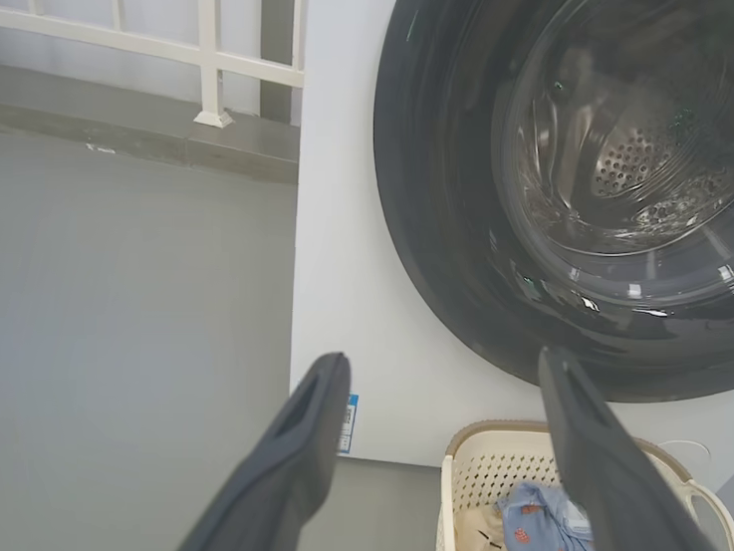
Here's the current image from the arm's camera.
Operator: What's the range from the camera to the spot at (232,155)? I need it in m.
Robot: roughly 1.134 meters
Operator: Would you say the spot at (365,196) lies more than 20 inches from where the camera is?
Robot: no
